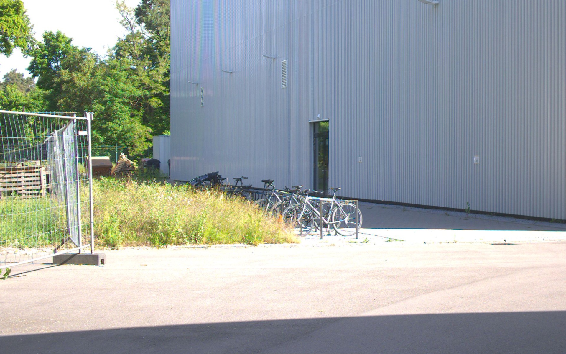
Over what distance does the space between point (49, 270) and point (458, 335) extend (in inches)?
246

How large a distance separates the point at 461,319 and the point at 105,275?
4.88 metres

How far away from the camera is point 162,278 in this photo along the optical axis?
12.2 meters

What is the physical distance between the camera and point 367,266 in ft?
45.0

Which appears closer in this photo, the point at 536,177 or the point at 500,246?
the point at 500,246

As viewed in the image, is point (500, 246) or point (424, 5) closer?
point (500, 246)

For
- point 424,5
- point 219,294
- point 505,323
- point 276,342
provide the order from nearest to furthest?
point 276,342 < point 505,323 < point 219,294 < point 424,5

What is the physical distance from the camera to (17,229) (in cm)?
1751

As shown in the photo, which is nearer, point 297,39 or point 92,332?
point 92,332

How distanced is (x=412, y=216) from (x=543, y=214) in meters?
3.74

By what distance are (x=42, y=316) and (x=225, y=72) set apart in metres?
46.7

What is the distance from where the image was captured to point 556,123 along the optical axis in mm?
23657

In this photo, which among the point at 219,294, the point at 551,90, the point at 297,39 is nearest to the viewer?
the point at 219,294

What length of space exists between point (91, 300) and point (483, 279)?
4879 millimetres

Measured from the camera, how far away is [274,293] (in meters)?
11.0

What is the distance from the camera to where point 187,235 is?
17.9m

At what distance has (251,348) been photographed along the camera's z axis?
312 inches

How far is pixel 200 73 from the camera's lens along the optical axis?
204 ft

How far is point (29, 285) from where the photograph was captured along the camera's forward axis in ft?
38.0

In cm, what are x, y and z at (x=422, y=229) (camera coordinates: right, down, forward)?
(311, 122, 2224)

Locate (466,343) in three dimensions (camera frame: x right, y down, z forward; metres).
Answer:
(1.54, 1.40, 8.39)

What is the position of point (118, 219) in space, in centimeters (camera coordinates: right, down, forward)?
(-282, 79, 1752)

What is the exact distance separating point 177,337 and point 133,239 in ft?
30.3
